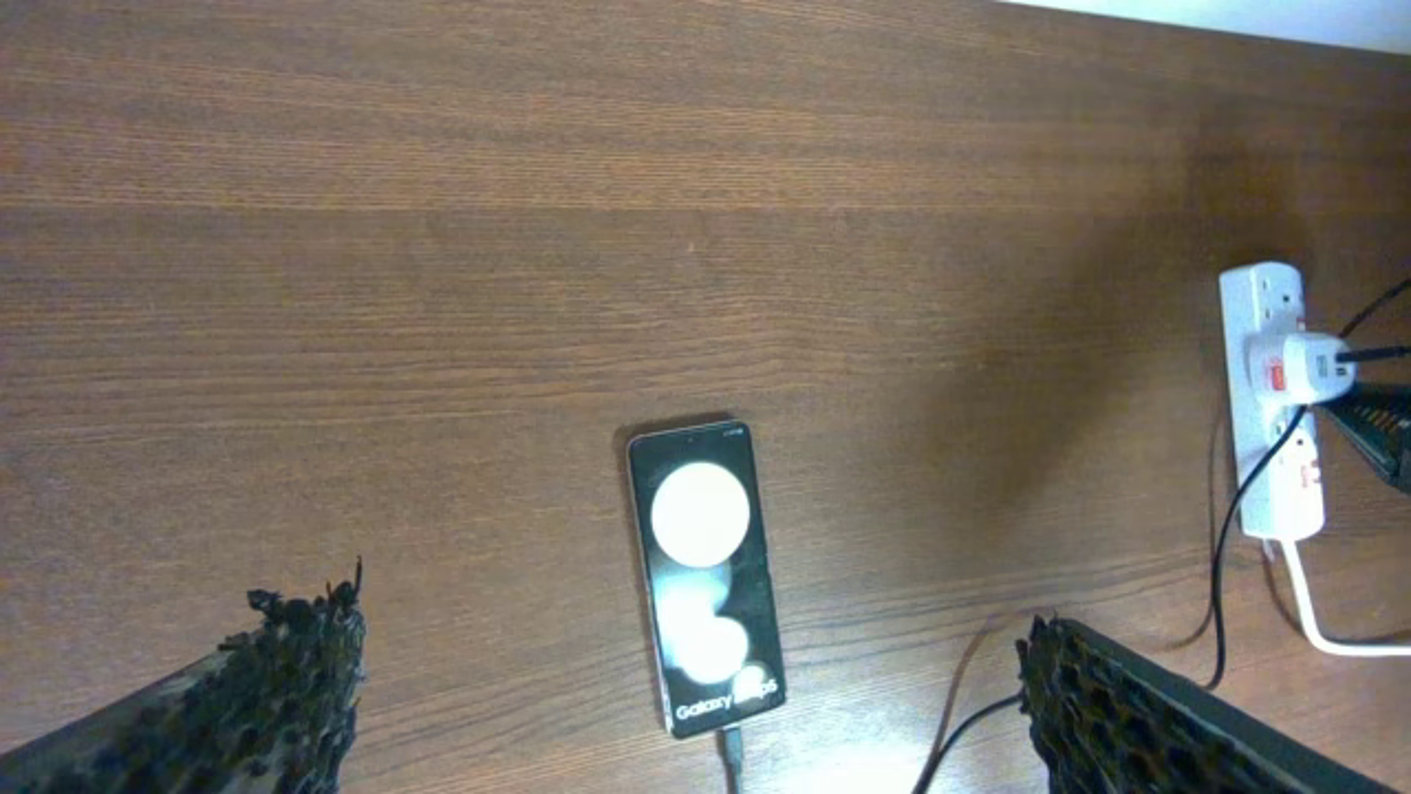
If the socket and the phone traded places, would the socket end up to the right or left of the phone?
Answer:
left
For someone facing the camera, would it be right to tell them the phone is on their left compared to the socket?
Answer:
no
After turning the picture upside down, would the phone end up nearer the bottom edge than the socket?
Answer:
no
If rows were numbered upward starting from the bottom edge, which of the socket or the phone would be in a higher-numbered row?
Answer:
the socket
